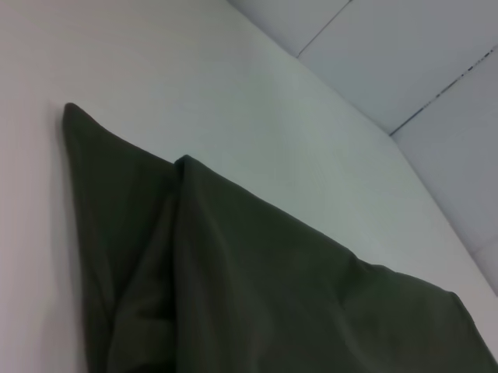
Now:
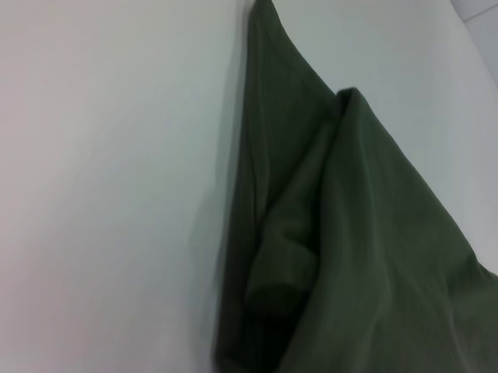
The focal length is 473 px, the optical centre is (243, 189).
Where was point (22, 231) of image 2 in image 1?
out of view
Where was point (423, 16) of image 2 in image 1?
[254, 67]
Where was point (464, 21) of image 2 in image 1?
[296, 56]
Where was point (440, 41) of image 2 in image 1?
[277, 82]
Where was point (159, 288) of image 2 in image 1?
out of view
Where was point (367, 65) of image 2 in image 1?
[206, 127]
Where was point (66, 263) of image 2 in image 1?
out of view
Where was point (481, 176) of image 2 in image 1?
[352, 185]
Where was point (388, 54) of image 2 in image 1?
[226, 111]
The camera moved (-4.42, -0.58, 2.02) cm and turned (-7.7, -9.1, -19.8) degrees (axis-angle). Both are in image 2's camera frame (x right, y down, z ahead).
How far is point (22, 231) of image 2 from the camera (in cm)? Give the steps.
Same point in image 1: out of view, so can't triangulate
Depth by eye: about 14.3 cm
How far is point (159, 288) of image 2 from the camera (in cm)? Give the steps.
Same point in image 1: out of view, so can't triangulate
Depth by eye: about 17.5 cm
